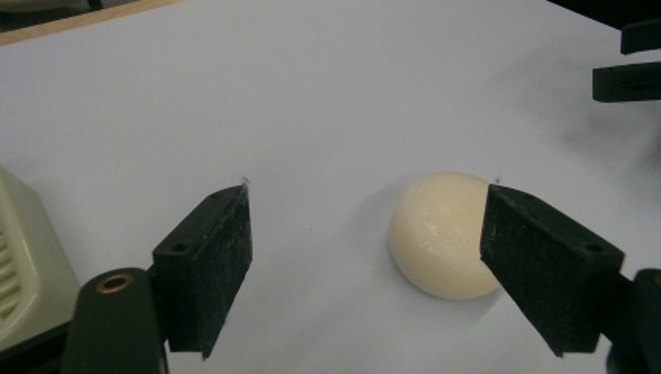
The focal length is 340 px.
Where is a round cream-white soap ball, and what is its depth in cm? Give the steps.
Location: (434, 232)
Opposite edges: (435, 172), (447, 297)
Span in pixels = √((447 − 435)² + (297 − 172)²) = 126 px
Real span ≈ 6.4 cm
Depth = focal length × real span / span in pixels = 340 × 6.4 / 126 = 17.3 cm
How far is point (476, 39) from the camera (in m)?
0.341
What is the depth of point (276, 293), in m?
0.176
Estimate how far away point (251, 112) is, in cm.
25.9
